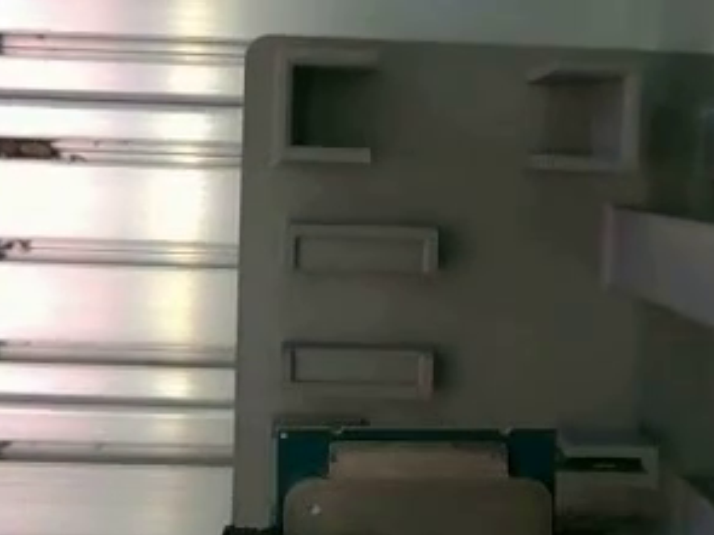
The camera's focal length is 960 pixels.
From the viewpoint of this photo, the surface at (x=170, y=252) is 37.5 cm away.
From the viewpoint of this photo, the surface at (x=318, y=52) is 32.7 cm away.
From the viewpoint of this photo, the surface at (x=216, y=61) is 36.6 cm away.
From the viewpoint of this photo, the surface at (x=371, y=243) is 35.9 cm away.
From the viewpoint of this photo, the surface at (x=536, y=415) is 38.3 cm away.
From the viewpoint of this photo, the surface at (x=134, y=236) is 37.4 cm away.
